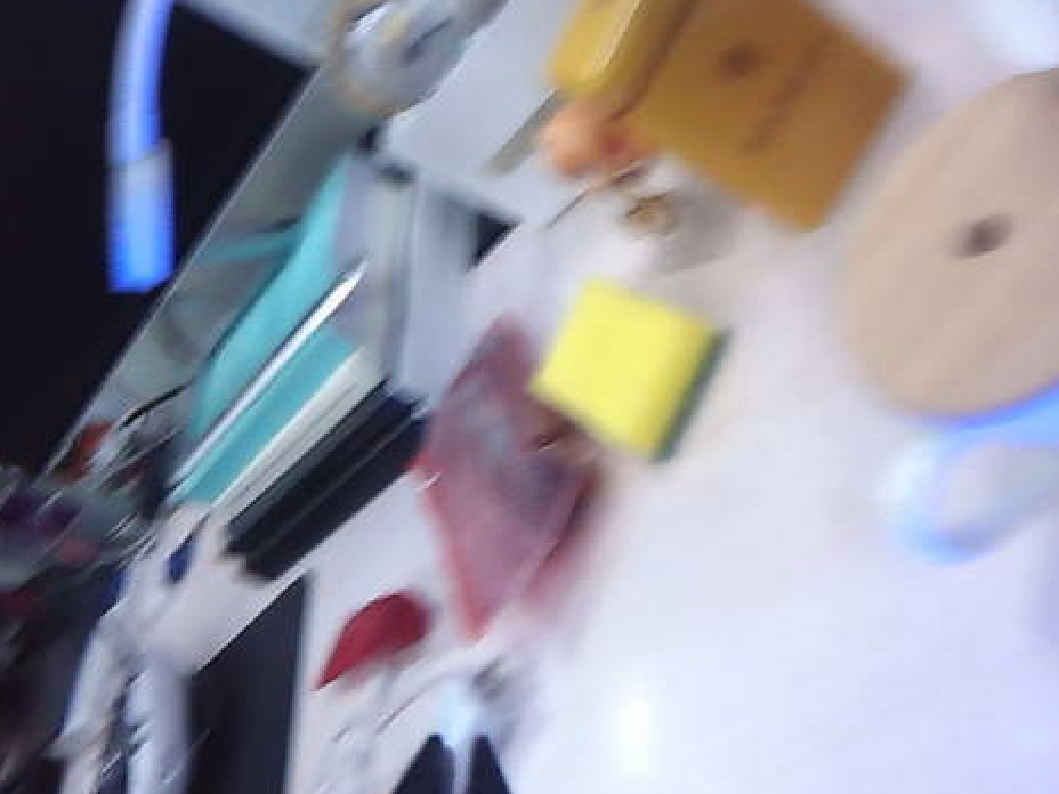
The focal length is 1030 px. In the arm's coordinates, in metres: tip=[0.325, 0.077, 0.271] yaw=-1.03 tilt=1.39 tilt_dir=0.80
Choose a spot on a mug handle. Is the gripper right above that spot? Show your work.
Mug handle: pixel (916, 484)
Where the gripper would land: right of the picture
Offset right in the picture ≈ -0.059 m
Offset up in the picture ≈ 0.127 m
Picture right, in the arm's axes = (cos(yaw), sin(yaw)) = (cos(-1.03), sin(-1.03)) = (0.515, -0.857)
Picture up, in the arm's axes = (-sin(yaw), cos(yaw)) = (0.857, 0.515)
Move = offset right * picture right + offset up * picture up = -0.059 * (0.515, -0.857) + 0.127 * (0.857, 0.515) = (0.078, 0.116) m
New position = tip + move = (0.325, 0.077) + (0.078, 0.116) = (0.403, 0.193) m
Length of the move = sqrt(0.078^2 + 0.116^2) = 0.140 m
Lined up (within 0.02 m)? 0.140 >= 0.02, so no
